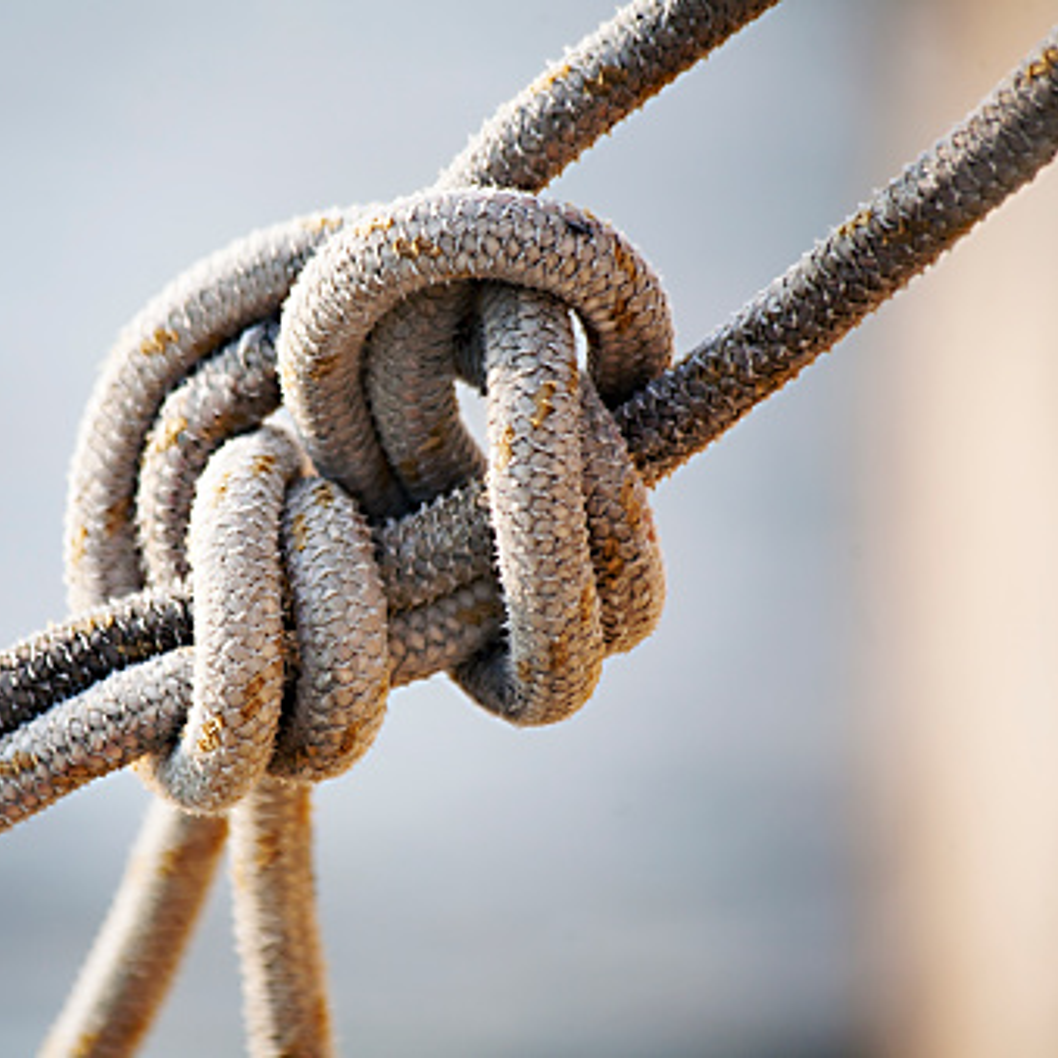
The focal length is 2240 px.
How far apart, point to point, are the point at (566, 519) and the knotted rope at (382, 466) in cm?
3.3
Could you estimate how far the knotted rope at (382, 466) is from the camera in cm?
28.3
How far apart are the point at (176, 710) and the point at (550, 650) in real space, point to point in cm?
4.6
